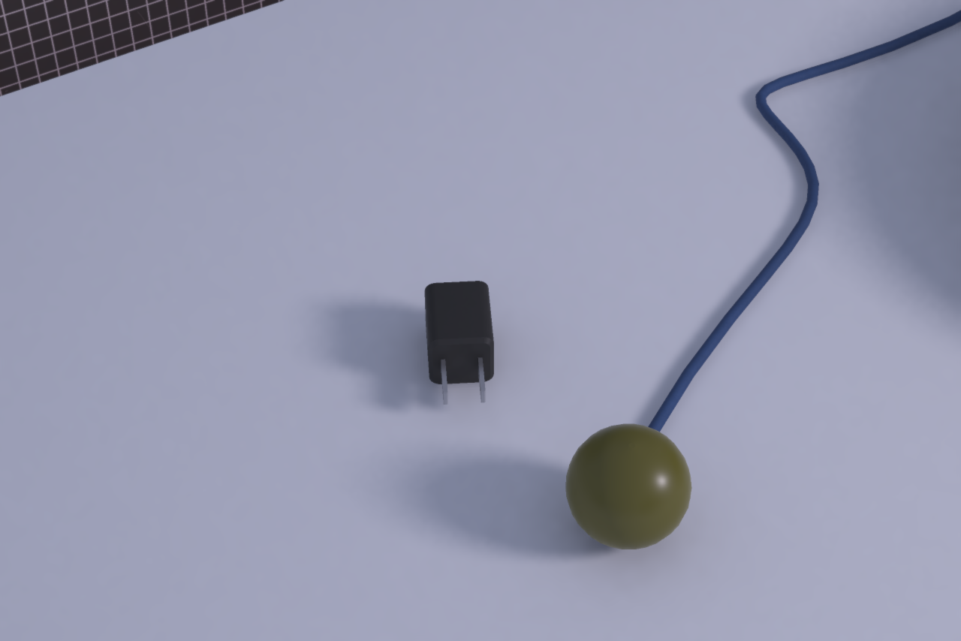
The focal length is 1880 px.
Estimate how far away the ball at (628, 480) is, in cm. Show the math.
Real size ≈ 3.9 cm
Endpoints: (628, 424), (628, 549)
Size in pixels = 549 − 424 = 125 px
Depth = focal length × real size ÷ size in pixels = 1880 × 3.9 ÷ 125 = 58.7 cm
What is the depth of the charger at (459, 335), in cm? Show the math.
Real size ≈ 3.6 cm
Endpoints: (456, 281), (462, 383)
Size in pixels = √((462 − 456)² + (383 − 281)²) = 102 px
Depth = focal length × real size ÷ size in pixels = 1880 × 3.6 ÷ 102 = 66.4 cm
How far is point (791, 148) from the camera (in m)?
0.738
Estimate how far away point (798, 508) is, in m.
0.616
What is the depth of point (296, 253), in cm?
70.0
